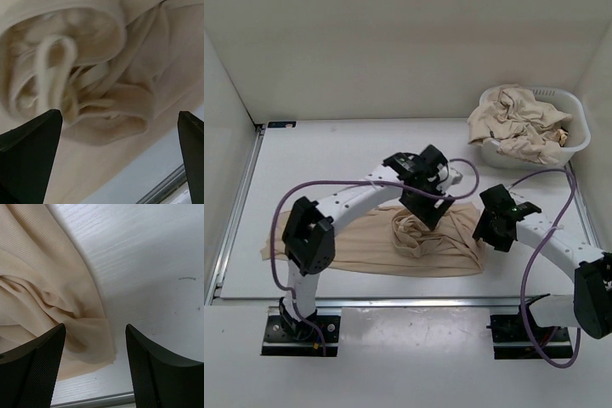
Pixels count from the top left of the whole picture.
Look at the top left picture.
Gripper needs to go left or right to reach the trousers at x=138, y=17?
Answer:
From what I can see, right.
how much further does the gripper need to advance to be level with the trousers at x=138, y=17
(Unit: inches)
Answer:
4.4 in from the fingertips.
